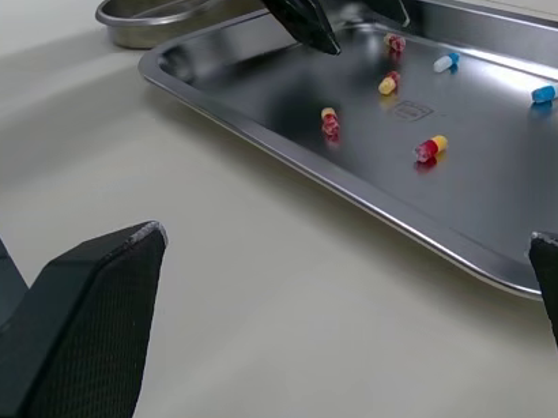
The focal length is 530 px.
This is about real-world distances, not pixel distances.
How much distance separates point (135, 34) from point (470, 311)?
34.3cm

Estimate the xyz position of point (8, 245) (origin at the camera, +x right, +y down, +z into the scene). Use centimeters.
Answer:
(-12.0, 1.6, 24.2)

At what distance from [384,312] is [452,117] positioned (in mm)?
155

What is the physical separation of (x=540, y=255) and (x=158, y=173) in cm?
21.5

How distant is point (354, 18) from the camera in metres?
0.405

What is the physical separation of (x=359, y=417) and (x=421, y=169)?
0.140 meters

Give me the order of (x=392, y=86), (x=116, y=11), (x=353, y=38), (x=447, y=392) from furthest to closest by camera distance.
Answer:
(x=116, y=11) → (x=353, y=38) → (x=392, y=86) → (x=447, y=392)

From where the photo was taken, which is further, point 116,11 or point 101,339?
point 116,11

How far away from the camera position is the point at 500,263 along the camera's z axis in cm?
16.6

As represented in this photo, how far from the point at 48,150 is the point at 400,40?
0.245m

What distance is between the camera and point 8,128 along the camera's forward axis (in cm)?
34.5

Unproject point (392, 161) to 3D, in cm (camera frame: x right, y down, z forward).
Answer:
(5.8, -2.4, 26.8)

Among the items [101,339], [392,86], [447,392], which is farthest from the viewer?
[392,86]

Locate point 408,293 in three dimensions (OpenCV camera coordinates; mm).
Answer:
(47, 31, 191)

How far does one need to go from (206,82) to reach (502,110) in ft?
0.617

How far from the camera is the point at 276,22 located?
38.1 centimetres

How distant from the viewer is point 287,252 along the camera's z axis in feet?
0.713

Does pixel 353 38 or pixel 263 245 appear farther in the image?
pixel 353 38

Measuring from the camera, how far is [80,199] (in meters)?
0.268

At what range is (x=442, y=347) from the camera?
171 mm

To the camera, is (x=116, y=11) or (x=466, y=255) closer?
(x=466, y=255)

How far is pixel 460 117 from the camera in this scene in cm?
29.6

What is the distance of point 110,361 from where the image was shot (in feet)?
0.246
